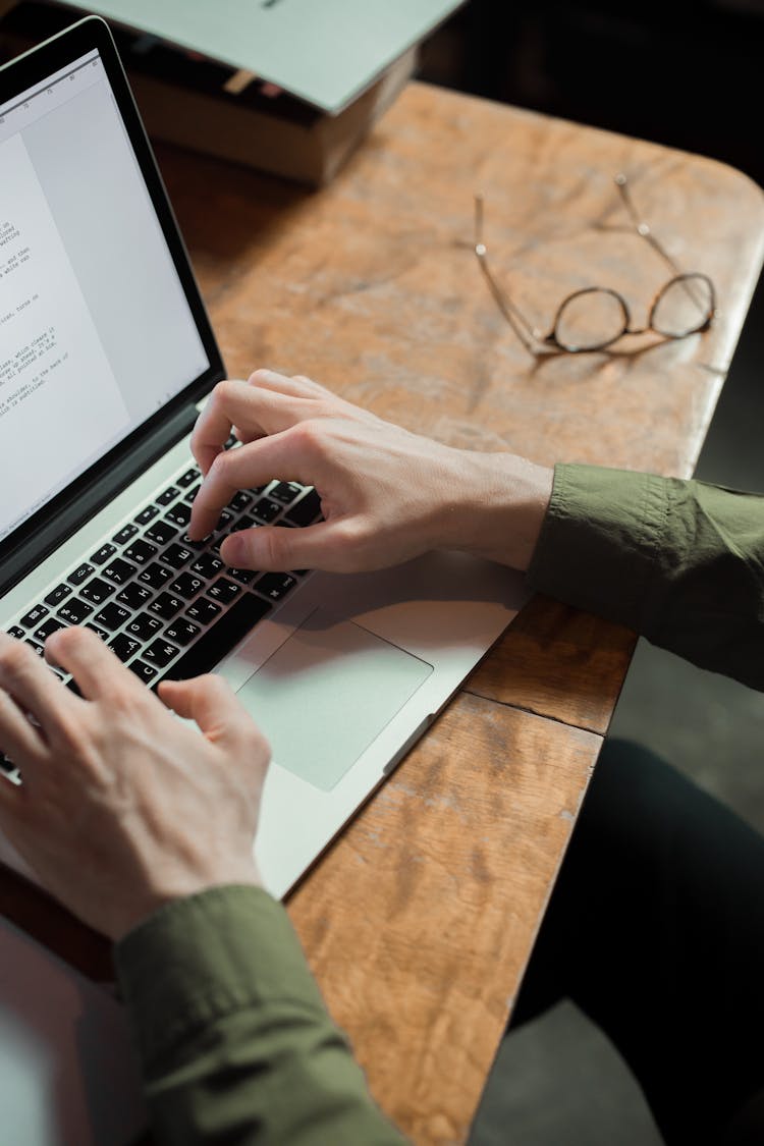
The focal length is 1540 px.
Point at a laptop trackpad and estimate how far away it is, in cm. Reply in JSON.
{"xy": [330, 696], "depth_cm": 81.2}
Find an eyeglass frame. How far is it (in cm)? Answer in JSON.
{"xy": [626, 328], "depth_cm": 102.5}
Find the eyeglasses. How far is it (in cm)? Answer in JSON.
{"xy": [607, 305], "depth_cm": 104.1}
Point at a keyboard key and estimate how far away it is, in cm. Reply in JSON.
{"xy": [219, 638], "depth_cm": 82.5}
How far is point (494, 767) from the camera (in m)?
0.81
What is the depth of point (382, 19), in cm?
109.2
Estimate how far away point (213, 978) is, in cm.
68.3
